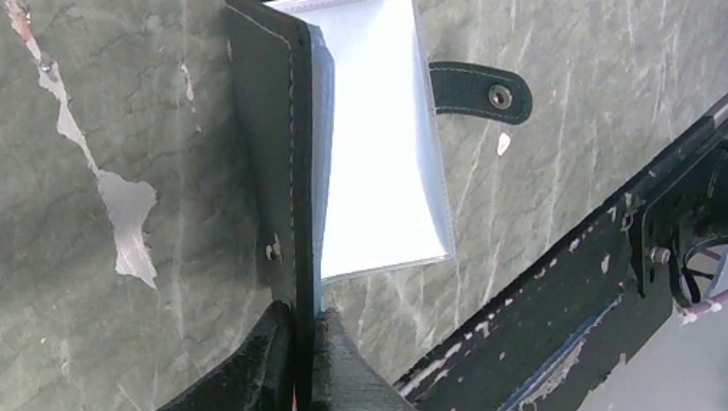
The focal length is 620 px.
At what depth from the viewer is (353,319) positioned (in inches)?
9.86

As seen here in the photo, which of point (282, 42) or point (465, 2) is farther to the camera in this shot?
point (465, 2)

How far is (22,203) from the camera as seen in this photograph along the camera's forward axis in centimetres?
16.1

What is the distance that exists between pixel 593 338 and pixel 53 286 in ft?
1.039

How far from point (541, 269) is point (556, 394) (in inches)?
3.23

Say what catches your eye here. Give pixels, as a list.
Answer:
- card holder (279, 137)

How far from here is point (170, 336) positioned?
0.648ft

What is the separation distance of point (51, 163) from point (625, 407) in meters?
0.414

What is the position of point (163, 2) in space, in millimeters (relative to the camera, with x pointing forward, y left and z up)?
(177, 57, 58)

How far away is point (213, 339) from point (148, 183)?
0.060 metres

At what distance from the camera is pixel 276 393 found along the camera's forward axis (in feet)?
0.298

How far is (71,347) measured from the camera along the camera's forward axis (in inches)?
6.94

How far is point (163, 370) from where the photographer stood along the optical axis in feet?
0.648

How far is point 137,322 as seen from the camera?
189 mm

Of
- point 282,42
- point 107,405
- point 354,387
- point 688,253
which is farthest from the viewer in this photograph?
point 688,253

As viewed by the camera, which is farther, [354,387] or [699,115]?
[699,115]

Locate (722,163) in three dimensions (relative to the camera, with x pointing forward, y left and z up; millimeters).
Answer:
(421, -236, 27)

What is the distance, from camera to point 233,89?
196mm
